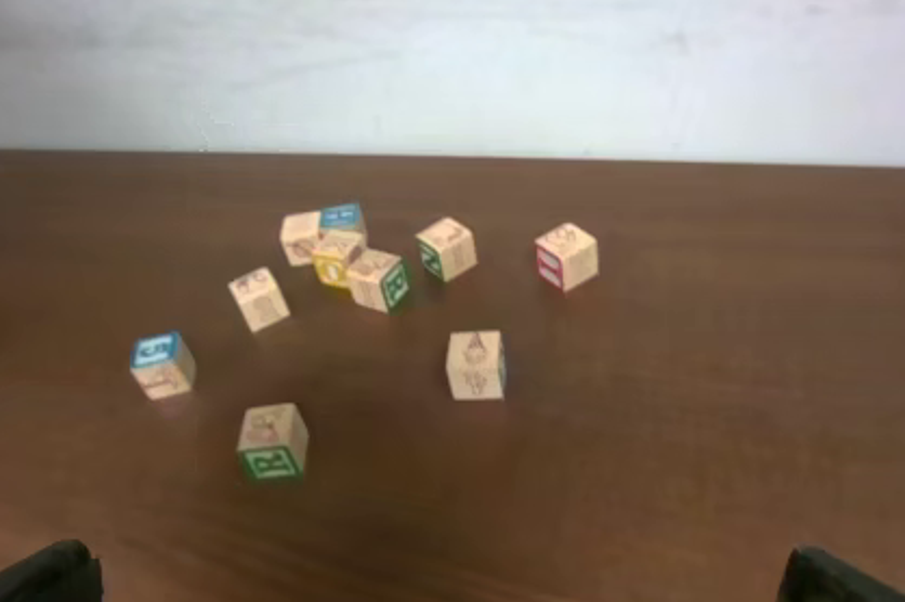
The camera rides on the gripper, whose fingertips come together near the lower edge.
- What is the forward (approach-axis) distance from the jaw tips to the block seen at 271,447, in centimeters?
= 25.6
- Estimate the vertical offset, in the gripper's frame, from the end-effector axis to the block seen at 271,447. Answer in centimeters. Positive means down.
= 15.5
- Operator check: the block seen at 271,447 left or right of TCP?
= left
